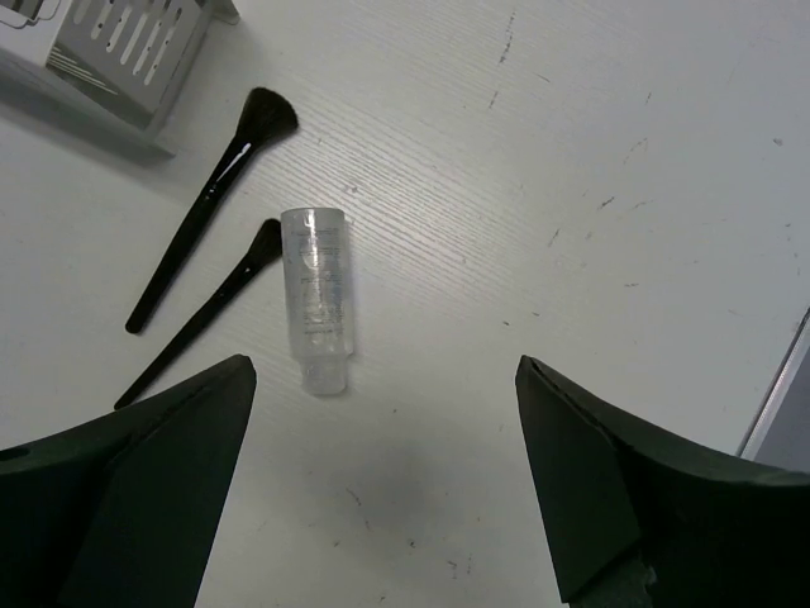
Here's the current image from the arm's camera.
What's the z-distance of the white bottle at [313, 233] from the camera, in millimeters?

Seen from the camera, the white bottle at [313, 233] lies at a depth of 306 millimeters.

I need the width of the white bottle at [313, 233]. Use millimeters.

The breadth of the white bottle at [313, 233] is about 42 millimeters.

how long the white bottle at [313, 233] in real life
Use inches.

The object referred to as the white bottle at [313, 233] is roughly 4.7 inches long.

